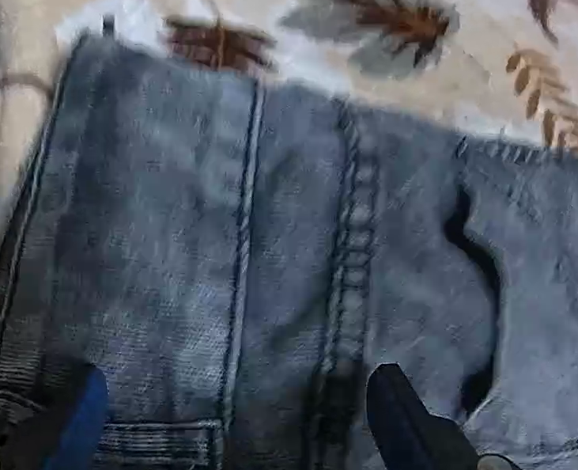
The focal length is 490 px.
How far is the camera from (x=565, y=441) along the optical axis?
16.2 cm

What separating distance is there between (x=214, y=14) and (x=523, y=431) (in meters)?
0.236

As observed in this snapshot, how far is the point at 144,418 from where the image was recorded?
0.112 meters

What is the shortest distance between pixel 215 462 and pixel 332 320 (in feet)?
0.170

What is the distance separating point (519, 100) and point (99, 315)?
0.311m

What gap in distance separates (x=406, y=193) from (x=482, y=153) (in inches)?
2.17

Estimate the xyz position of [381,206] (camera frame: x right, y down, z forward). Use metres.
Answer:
(0.030, -0.009, 0.158)

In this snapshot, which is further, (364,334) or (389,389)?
(364,334)

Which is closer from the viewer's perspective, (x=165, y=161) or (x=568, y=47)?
(x=165, y=161)

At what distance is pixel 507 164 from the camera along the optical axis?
200 mm

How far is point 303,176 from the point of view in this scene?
5.97 inches

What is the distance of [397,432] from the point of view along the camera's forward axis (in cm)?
9.6

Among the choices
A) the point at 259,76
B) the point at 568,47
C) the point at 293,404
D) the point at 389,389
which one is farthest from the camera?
the point at 568,47

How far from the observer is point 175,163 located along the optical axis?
141 millimetres

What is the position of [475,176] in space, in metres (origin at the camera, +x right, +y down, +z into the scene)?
(0.075, -0.023, 0.184)

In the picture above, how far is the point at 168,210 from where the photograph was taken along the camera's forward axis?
0.451 feet

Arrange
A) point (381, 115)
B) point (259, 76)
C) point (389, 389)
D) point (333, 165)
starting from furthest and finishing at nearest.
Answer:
point (259, 76), point (381, 115), point (333, 165), point (389, 389)

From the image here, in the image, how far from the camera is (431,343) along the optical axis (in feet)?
0.487

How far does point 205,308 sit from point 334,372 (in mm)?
40

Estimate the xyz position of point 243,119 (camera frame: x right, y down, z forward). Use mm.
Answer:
(-14, -37, 153)

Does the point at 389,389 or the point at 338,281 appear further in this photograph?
the point at 338,281

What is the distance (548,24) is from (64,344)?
518 mm

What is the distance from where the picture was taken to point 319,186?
15.2 cm
